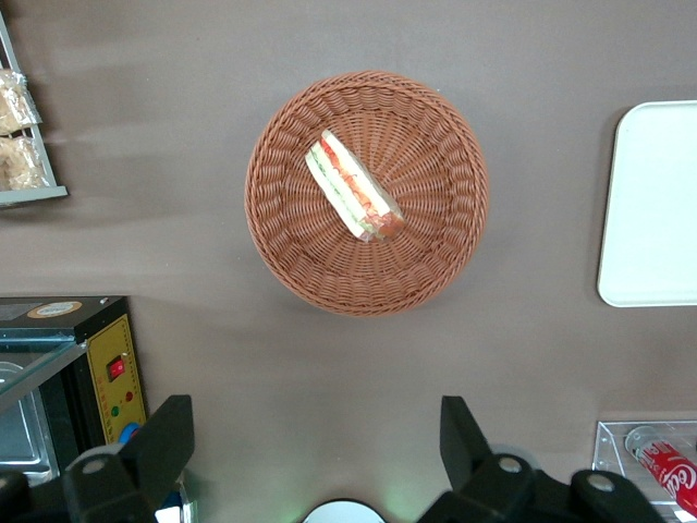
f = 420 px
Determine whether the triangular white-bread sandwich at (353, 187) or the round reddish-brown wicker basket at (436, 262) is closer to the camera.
That would be the triangular white-bread sandwich.

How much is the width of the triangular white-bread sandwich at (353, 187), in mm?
Somewhere near 55 millimeters.

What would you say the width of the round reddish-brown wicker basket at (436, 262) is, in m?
About 0.293 meters, judging by the image.

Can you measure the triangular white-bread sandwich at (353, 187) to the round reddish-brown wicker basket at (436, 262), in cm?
approx 16.0 centimeters

